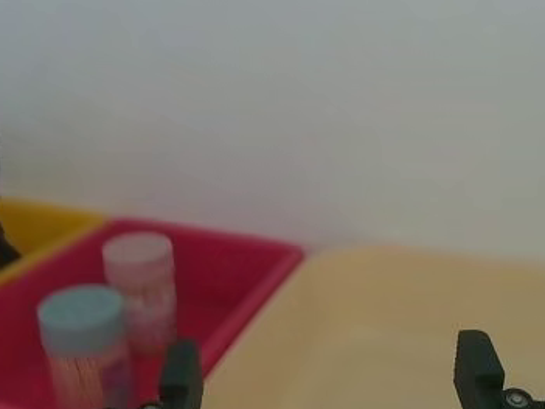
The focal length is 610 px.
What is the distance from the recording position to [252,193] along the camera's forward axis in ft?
1.623

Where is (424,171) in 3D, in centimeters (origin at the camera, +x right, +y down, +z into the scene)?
(11.0, -2.3, 43.8)

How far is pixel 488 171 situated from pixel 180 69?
0.801ft

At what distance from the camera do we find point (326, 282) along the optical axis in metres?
0.451

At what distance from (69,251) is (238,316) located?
0.169 meters

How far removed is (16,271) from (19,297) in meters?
0.021

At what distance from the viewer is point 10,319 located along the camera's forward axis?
0.424 meters

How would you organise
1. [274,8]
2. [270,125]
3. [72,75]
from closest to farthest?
[274,8] < [270,125] < [72,75]

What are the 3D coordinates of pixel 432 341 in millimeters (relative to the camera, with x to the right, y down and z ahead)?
(121, 104, 455)

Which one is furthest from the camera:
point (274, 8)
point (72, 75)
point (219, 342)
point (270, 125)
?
point (72, 75)

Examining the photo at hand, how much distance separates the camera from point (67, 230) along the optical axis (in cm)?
54.5

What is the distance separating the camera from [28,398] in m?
0.408

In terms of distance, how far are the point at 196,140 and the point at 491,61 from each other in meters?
0.233

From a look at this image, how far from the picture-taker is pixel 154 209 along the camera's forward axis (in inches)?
21.02

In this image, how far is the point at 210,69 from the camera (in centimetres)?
47.2

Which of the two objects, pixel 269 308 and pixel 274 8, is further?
pixel 274 8

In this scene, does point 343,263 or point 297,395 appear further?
point 343,263

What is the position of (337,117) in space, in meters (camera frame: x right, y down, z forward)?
(0.048, -0.064, 0.448)

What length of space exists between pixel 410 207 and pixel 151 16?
245 millimetres

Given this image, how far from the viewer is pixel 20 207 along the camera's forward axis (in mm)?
563

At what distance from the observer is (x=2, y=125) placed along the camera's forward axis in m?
0.567

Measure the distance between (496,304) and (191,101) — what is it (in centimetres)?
27.8

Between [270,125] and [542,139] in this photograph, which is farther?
[270,125]
